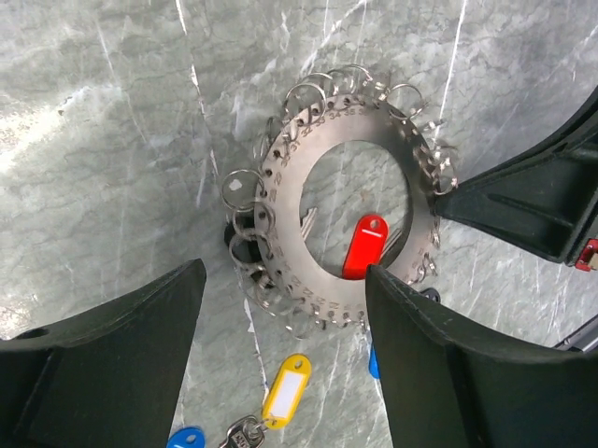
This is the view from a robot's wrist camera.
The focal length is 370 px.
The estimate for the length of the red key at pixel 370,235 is 45 millimeters.
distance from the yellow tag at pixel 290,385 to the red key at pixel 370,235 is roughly 108 millimeters
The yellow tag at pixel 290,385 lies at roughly 231 millimeters from the camera.
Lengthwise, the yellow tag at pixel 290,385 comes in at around 50 millimeters.
